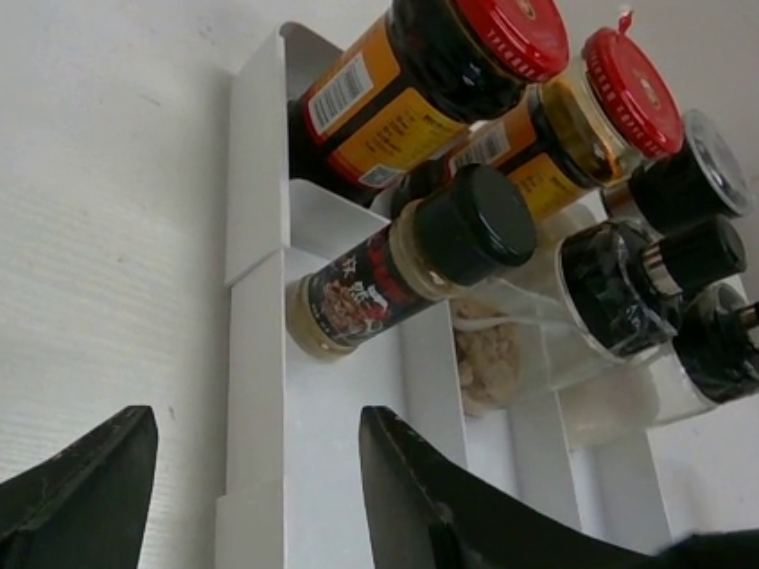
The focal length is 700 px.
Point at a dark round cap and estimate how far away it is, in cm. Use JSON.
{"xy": [476, 234], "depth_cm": 23.5}
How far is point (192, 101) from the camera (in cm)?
33.4
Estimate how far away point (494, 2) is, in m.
0.241
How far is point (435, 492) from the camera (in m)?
0.095
